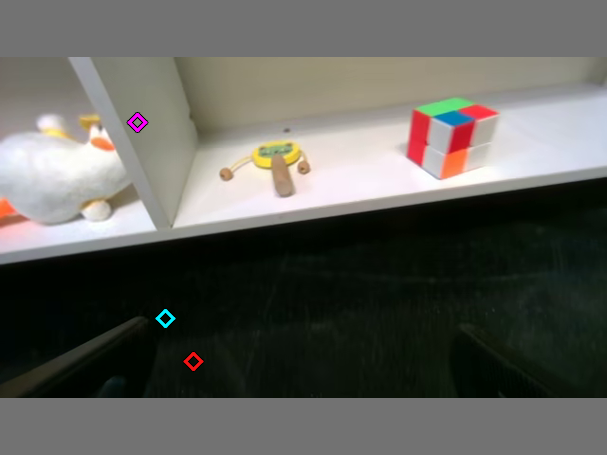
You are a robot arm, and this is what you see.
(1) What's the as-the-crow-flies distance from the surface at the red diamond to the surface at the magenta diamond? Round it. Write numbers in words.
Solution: eight inches
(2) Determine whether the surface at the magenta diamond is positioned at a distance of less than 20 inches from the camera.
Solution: yes
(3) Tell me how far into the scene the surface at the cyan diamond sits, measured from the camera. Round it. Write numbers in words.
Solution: twelve inches
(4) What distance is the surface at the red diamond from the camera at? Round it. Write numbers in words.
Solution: ten inches
